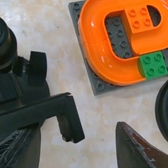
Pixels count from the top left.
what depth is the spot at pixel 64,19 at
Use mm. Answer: Roughly 375 mm.
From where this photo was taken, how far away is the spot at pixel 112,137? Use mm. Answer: It's about 355 mm away.
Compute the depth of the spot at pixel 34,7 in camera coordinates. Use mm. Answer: Maybe 370 mm.
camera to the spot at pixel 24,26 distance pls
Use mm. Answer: 362 mm, roughly.
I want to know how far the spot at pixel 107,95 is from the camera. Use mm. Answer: Approximately 365 mm.
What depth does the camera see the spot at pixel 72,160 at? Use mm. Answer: It's 339 mm away.
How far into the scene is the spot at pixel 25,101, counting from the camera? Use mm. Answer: About 332 mm from the camera.
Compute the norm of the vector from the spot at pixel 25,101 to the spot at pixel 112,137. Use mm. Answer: My estimate is 120 mm.
